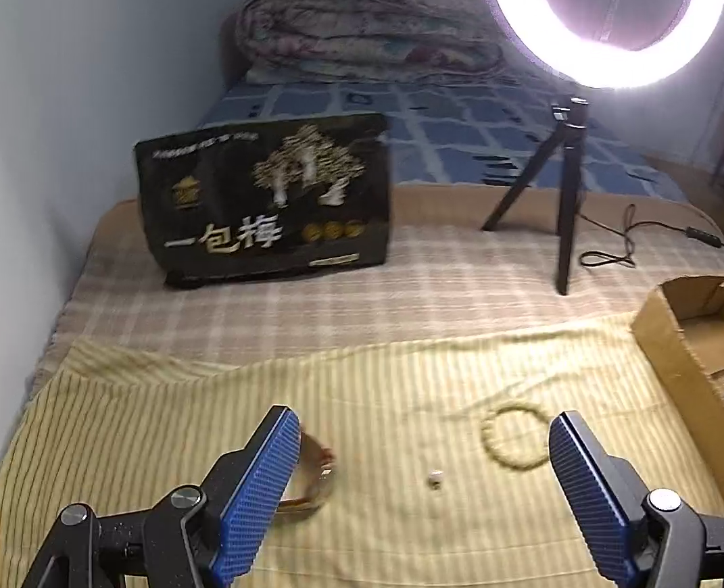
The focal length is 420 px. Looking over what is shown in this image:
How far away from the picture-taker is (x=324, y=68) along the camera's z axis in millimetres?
952

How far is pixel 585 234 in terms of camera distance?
484 mm

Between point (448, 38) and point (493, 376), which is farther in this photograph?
point (448, 38)

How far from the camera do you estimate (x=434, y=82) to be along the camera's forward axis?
1001mm

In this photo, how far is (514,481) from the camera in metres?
0.26

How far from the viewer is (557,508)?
23.7 centimetres

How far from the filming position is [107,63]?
0.41 m

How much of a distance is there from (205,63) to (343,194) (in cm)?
69.2

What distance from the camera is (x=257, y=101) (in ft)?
2.87

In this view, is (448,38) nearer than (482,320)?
No

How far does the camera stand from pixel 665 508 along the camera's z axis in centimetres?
5.8

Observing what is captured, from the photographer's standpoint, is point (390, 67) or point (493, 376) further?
point (390, 67)

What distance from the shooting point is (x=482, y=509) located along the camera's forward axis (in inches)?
9.57

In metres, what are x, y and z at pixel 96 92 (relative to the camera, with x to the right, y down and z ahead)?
(-0.344, -0.250, 0.402)

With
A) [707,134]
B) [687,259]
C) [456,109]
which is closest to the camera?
[687,259]

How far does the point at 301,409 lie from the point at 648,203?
2.087 ft

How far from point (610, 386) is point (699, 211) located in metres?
0.54

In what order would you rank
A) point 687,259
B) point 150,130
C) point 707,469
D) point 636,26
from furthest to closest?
point 150,130
point 687,259
point 636,26
point 707,469

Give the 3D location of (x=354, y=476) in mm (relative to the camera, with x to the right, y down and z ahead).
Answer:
(-8, 123, 263)

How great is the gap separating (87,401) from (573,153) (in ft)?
1.63

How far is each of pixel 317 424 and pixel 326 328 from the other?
94 millimetres

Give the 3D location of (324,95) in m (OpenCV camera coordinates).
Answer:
(-0.097, -0.457, 0.887)

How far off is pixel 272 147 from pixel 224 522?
1.074 feet
